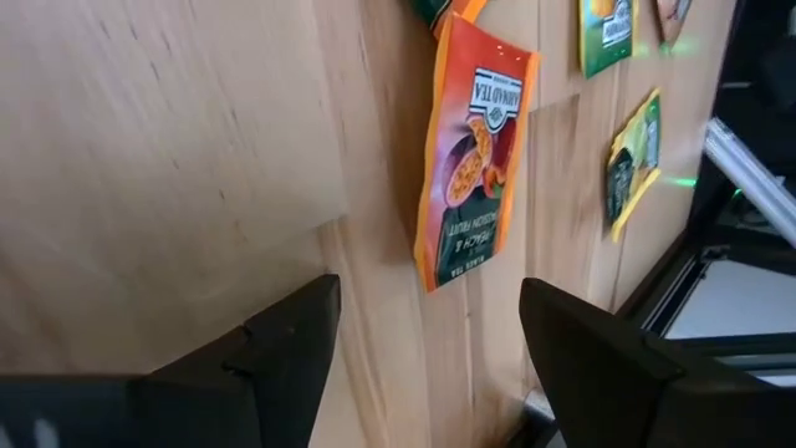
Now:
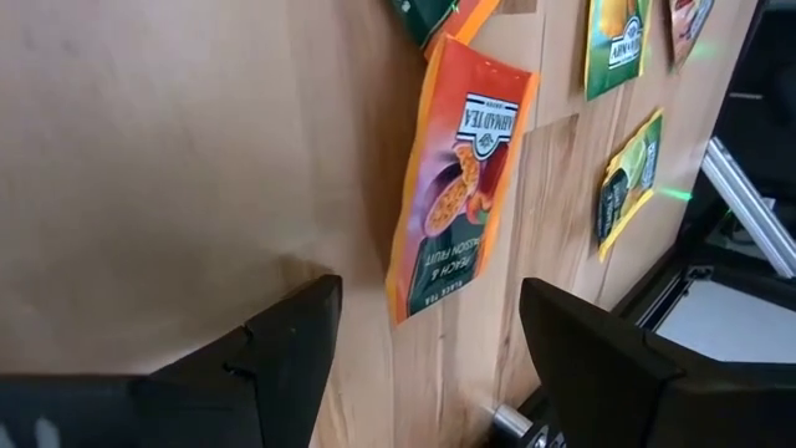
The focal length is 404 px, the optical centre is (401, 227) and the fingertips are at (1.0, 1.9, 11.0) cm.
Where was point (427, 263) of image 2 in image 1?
[451, 233]
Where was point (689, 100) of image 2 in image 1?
[684, 80]
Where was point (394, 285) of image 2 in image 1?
[423, 253]
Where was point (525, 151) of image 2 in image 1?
[532, 130]
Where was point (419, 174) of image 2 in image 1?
[438, 146]
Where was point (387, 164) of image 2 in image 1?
[407, 140]
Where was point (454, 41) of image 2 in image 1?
[461, 19]
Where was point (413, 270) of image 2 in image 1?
[438, 240]
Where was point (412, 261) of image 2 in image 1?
[437, 231]
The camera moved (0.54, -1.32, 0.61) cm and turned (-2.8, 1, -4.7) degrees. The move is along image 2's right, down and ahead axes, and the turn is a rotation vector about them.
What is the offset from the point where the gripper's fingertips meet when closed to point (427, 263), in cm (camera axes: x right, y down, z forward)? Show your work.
In image 1: (451, 233)
Lens distortion: small
With the camera's turn undone = (451, 233) rotated by (2.8, -1, 4.7) degrees = (444, 217)
Parallax in y = 217 - 263 = -46 px
Pixels from centre = 217 - 227 = -10 px
Depth = (focal length * move down - pixels from centre * move ahead) / parallax = (404 * (-1.32) - (-10) * 0.61) / (-46) = (-533.28 - (-6.1)) / (-46) = -527.18 / (-46) = 11.5 cm
Right of the camera = (x - centre x) * depth / focal length = (427 - 401) * 11.5 / 404 = 0.7 cm
Down from the camera = (y - centre y) * depth / focal length = (263 - 227) * 11.5 / 404 = 1.0 cm
From the fingertips = (right, down, depth) - fingertips = (0.7, 1.0, 11.5) - (1.0, 1.9, 11.0) = (-0.3, -0.9, 0.5) cm
Would closing now pinch that exact spot? maybe
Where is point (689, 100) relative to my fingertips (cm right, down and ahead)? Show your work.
In image 1: (684, 80)
Lens distortion: small
With the camera's turn undone = (684, 80) rotated by (2.8, -1, 4.7) degrees = (690, 83)
Parallax in y = 83 - 100 = -17 px
Pixels from centre = 83 - 227 = -144 px
Depth = (focal length * move down - pixels from centre * move ahead) / parallax = (404 * (-1.32) - (-144) * 0.61) / (-17) = (-533.28 - (-87.84)) / (-17) = -445.44 / (-17) = 26.2 cm
Right of the camera: about 19.0 cm
Down from the camera: about -8.4 cm
From the fingertips = (right, down, depth) - fingertips = (19.0, -8.4, 26.2) - (1.0, 1.9, 11.0) = (18.0, -10.3, 15.2) cm
Would closing now pinch that exact spot? no
